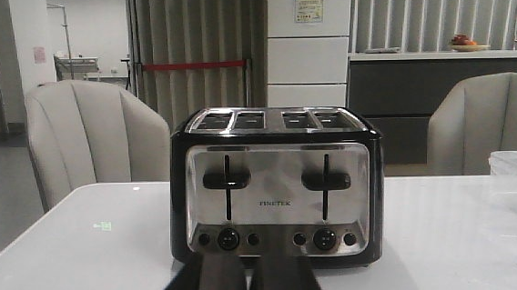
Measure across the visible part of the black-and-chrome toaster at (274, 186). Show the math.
Real size ≈ 24.8 cm
Opposite edges: (171, 186), (382, 186)
Apparent size = 382 − 171 = 211 px
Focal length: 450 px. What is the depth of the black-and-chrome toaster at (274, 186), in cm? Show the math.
Depth = focal length × real size ÷ apparent size = 450 × 24.8 ÷ 211 = 52.9 cm
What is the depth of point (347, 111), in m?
0.657
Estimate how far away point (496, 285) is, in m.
0.521
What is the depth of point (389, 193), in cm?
84.4
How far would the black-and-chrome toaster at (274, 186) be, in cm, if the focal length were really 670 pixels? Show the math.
Depth = focal length × real size ÷ apparent size = 670 × 24.8 ÷ 211 = 78.7 cm
